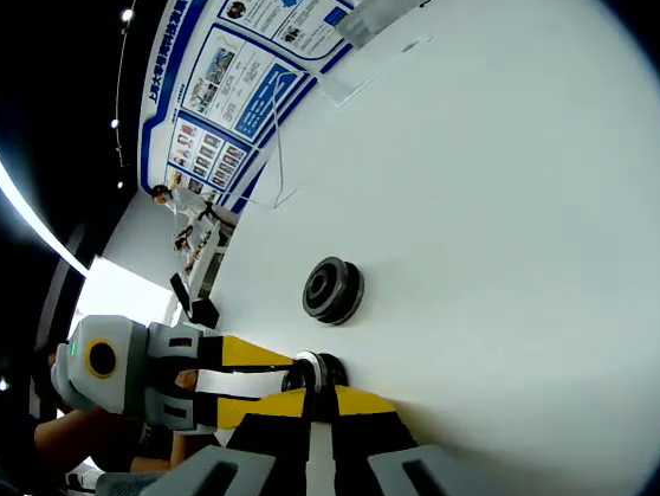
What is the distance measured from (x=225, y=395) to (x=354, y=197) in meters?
0.184

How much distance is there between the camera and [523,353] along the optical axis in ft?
0.206

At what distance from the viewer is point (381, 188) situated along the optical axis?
0.620ft

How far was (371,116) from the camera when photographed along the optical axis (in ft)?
0.929

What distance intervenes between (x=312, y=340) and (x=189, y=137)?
3310mm

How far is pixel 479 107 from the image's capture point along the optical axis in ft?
0.441

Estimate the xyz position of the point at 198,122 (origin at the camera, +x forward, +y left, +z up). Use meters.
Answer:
(2.372, 1.505, 1.506)

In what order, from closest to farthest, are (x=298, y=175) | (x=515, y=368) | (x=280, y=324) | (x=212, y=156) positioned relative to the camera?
1. (x=515, y=368)
2. (x=280, y=324)
3. (x=298, y=175)
4. (x=212, y=156)

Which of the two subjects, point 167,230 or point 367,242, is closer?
point 367,242

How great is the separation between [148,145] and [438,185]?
393.0 centimetres

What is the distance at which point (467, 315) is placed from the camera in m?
0.090

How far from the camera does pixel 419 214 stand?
0.467 feet

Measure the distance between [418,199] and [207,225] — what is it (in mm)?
2403

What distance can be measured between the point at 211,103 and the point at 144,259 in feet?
9.646

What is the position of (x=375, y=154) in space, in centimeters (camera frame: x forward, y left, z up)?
(22.6, -4.4, 9.0)

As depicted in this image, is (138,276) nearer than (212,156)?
No

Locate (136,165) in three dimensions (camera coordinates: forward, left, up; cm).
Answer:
(302.4, 310.3, 144.5)

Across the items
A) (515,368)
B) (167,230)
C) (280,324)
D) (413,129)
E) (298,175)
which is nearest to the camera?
(515,368)

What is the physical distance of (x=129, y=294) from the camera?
3184 mm

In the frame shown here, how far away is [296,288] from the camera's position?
225 mm

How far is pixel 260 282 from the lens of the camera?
0.319 meters

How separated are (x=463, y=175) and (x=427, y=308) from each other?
0.257 feet

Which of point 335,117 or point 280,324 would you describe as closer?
point 280,324
